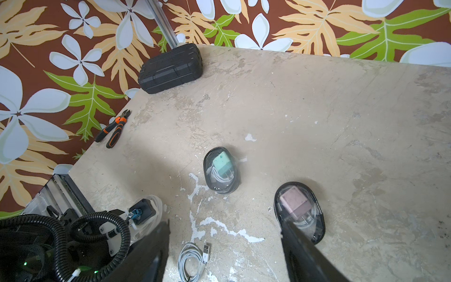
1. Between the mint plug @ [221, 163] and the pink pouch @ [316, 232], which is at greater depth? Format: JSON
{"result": "mint plug"}
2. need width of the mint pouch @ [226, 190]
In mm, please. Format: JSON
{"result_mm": 81}
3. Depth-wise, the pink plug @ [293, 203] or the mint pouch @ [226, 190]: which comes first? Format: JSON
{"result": "pink plug"}
